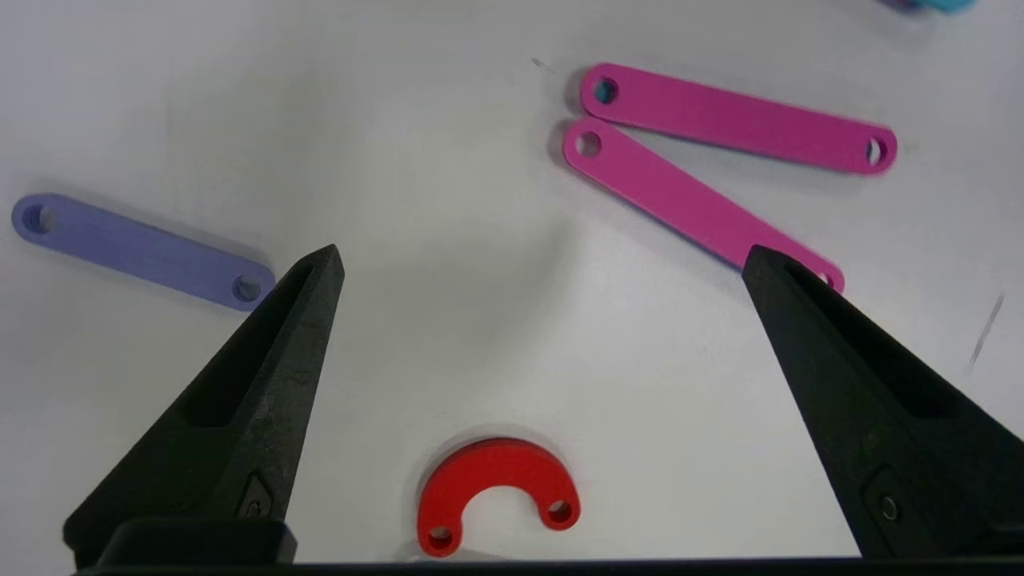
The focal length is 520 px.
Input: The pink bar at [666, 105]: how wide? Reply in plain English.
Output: The pink bar at [666, 105] is approximately 2.0 centimetres in width.
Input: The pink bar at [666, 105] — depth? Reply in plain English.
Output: In this image, the depth of the pink bar at [666, 105] is roughly 19.1 centimetres.
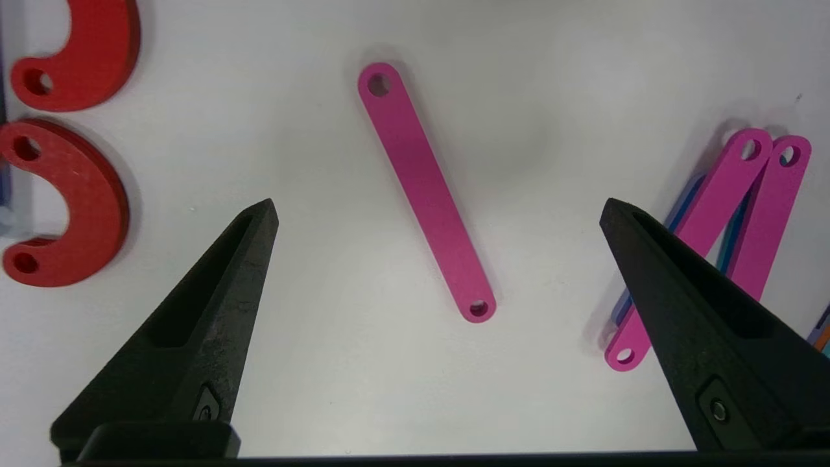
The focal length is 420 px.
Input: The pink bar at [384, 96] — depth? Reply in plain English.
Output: In this image, the depth of the pink bar at [384, 96] is roughly 17.1 centimetres.
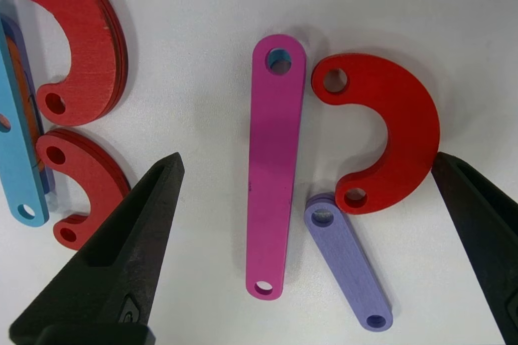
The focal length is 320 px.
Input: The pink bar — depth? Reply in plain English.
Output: In this image, the depth of the pink bar is roughly 12.2 centimetres.
